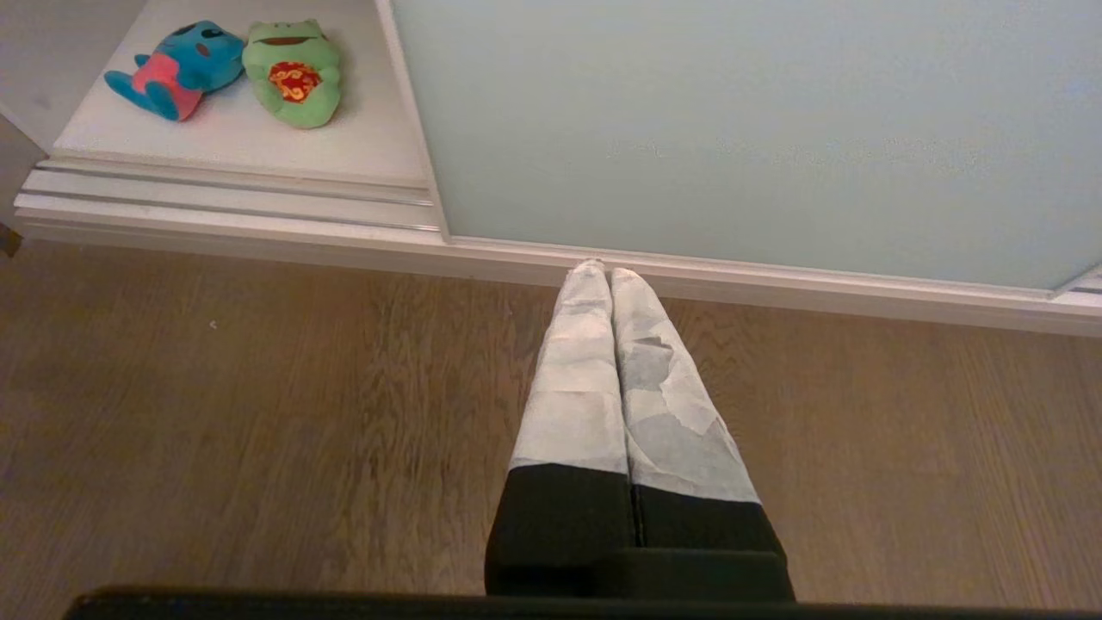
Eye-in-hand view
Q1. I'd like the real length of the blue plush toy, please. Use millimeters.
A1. about 168 millimeters

